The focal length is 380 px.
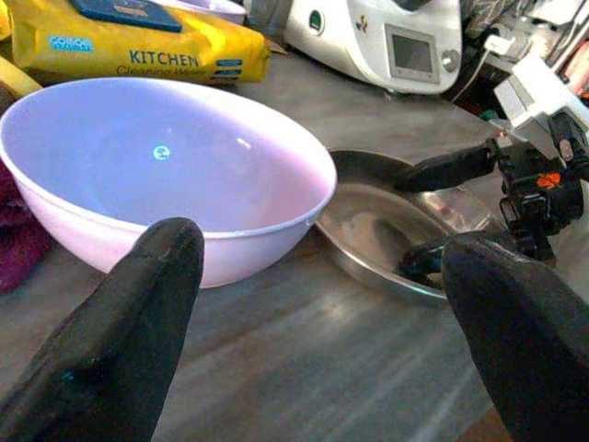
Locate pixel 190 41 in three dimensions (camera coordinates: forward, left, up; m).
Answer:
(0.352, 0.103, 0.171)

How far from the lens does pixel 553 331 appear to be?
0.06 m

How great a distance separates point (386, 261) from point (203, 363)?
0.14 meters

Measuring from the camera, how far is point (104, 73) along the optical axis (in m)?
0.30

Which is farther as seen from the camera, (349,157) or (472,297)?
(349,157)

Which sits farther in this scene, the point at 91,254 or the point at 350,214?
the point at 350,214

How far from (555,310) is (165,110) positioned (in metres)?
0.23

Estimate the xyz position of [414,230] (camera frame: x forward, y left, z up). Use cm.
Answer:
(28.7, -8.8, -0.7)

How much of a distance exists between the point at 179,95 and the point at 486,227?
234 mm

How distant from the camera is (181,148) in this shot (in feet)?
0.78

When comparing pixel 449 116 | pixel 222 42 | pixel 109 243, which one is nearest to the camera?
pixel 109 243

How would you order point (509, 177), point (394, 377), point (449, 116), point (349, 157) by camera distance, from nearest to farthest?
point (394, 377) → point (509, 177) → point (349, 157) → point (449, 116)

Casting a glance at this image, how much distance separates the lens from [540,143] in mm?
244

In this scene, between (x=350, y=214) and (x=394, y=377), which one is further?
(x=350, y=214)

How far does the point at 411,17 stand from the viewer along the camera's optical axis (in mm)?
616

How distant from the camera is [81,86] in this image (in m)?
0.19

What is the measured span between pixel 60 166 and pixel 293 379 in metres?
0.15

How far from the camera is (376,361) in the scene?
0.601 ft

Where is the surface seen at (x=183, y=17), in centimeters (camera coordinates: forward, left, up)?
(38.2, 12.0, 21.2)

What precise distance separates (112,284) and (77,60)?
0.938 feet

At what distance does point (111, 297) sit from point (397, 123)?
0.48 meters

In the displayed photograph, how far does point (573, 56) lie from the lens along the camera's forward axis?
0.77 meters

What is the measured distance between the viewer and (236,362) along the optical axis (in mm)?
161
